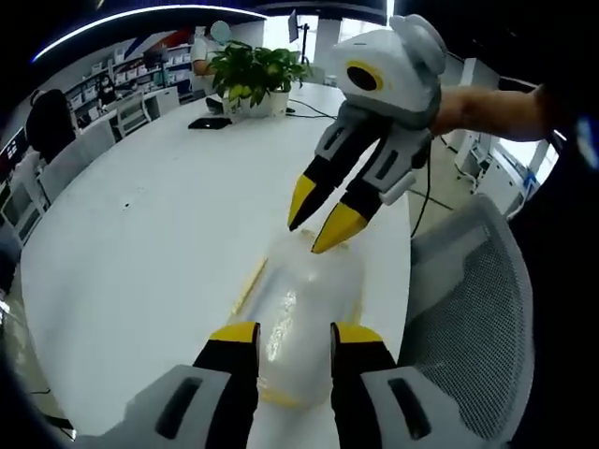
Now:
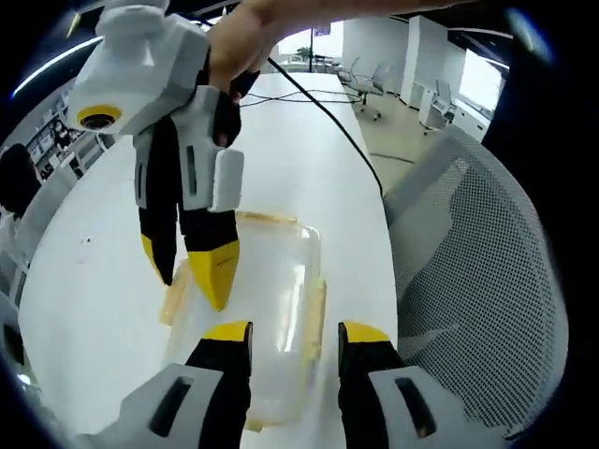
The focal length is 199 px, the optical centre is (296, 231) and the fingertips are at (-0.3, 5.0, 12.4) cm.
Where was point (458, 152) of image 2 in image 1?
[483, 222]
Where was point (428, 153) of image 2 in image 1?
[460, 214]
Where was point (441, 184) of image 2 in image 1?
[462, 242]
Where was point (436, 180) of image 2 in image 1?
[460, 238]
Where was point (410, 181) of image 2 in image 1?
[438, 234]
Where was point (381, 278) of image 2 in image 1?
[398, 306]
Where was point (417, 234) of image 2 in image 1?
[433, 278]
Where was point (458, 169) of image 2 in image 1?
[479, 233]
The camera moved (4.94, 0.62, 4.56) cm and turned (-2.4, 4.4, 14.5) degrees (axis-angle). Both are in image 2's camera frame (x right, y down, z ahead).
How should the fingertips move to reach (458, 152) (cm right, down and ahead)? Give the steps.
In image 1: (483, 222)
Lens distortion: too large to triangulate
Depth ~ 16.9 cm
Right of the camera ~ 19.9 cm
Down from the camera ~ -9.7 cm
From the fingertips = (right, down, depth) - fingertips = (19.9, -9.7, 16.9) - (-0.3, 5.0, 12.4) = (20.2, -14.7, 4.5) cm
Would closing now pinch that exact spot? no
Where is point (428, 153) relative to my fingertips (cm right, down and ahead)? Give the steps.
In image 1: (460, 214)
Lens distortion: too large to triangulate
Depth ~ 21.4 cm
Right of the camera ~ 18.1 cm
Down from the camera ~ -10.7 cm
From the fingertips = (right, down, depth) - fingertips = (18.1, -10.7, 21.4) - (-0.3, 5.0, 12.4) = (18.4, -15.7, 9.0) cm
Would closing now pinch that exact spot? no
